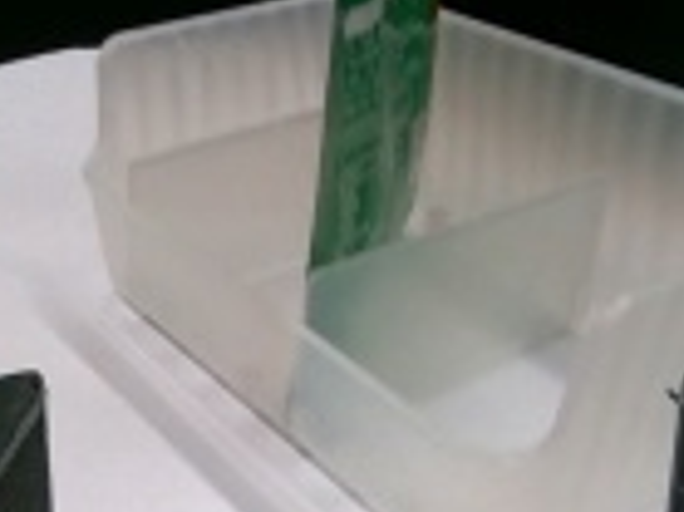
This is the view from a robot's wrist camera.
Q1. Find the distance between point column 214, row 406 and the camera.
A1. 35.1 cm

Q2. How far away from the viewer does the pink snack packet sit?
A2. No pink snack packet in view

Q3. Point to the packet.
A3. column 376, row 22

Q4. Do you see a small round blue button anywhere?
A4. No

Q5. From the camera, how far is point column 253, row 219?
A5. 40.7 cm

